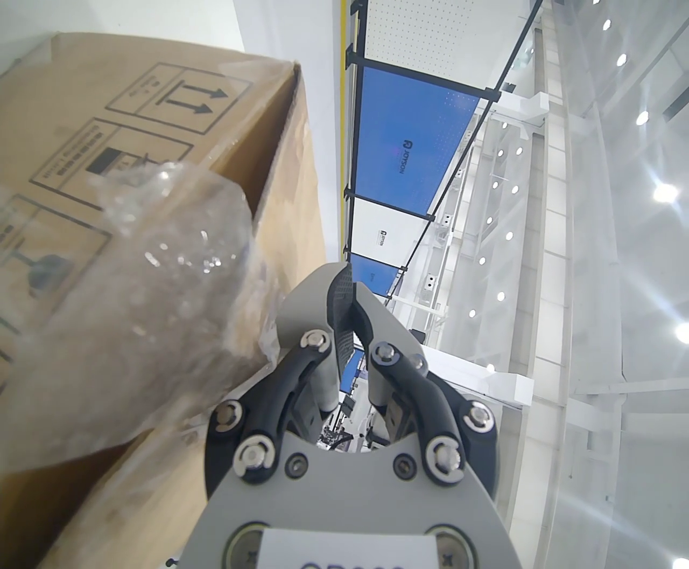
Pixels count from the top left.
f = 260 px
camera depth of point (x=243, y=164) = 0.09 m
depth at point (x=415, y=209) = 2.97 m
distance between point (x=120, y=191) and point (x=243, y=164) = 0.04 m
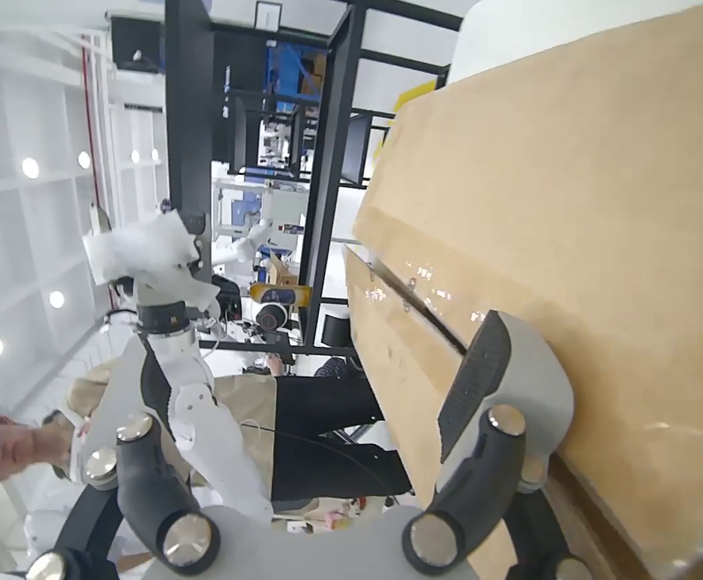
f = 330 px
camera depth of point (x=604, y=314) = 0.09 m
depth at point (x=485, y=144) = 0.15 m
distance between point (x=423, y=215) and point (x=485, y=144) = 0.05 m
